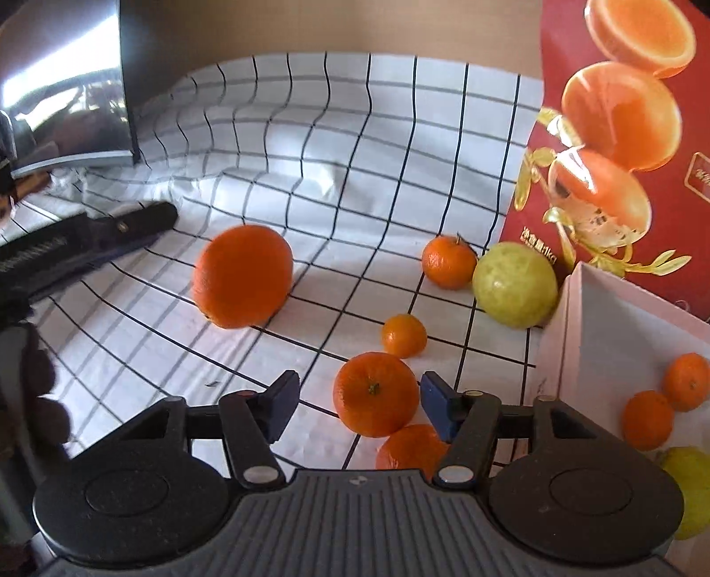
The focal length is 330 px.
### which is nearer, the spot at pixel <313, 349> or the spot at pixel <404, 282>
the spot at pixel <313, 349>

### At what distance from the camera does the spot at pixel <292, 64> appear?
288 millimeters

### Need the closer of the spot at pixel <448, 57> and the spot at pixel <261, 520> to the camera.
the spot at pixel <261, 520>

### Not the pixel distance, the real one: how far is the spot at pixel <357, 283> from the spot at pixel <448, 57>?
226 millimeters

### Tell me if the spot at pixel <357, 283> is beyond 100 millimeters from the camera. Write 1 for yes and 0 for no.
1

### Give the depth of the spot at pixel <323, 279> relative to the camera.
276 millimeters

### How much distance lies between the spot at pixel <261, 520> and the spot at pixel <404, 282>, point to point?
240 millimeters

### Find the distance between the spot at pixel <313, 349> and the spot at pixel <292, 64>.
299 millimeters

